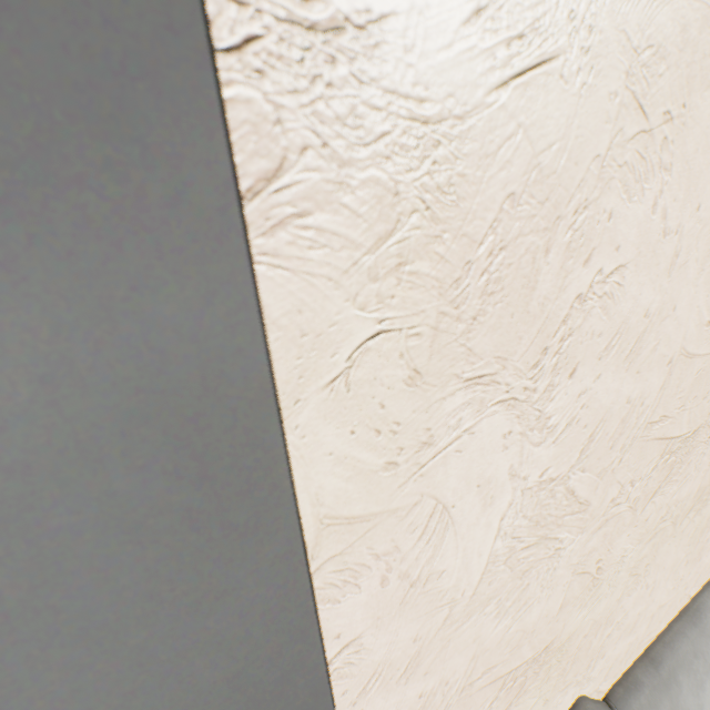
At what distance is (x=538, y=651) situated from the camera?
929 millimetres

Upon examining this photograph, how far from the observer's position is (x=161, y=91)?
0.22 meters

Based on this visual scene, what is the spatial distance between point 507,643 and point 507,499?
460 mm

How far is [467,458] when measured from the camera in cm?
53

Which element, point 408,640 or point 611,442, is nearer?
point 408,640

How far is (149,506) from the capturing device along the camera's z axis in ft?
0.96

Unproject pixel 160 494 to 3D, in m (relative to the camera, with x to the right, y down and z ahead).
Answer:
(-0.16, 0.12, 0.29)

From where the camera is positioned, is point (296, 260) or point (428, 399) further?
point (428, 399)

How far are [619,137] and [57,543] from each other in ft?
2.47

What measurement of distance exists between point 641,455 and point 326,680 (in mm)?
849

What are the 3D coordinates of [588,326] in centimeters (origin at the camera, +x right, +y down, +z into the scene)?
(38, -5, 58)

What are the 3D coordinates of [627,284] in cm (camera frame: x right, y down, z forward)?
(46, -12, 60)

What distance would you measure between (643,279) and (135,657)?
867 mm

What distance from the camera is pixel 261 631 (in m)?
0.40

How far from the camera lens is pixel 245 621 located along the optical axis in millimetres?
380

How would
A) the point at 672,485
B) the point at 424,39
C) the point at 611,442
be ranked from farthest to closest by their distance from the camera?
the point at 672,485
the point at 611,442
the point at 424,39

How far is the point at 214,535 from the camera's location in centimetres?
33

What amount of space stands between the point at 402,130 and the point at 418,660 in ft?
2.71

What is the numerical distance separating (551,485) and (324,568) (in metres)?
0.48

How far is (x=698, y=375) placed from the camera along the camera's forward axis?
88cm

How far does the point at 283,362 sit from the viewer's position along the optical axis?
0.34m

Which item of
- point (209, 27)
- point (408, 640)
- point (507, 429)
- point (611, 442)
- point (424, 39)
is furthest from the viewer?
point (611, 442)

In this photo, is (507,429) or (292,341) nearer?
(292,341)
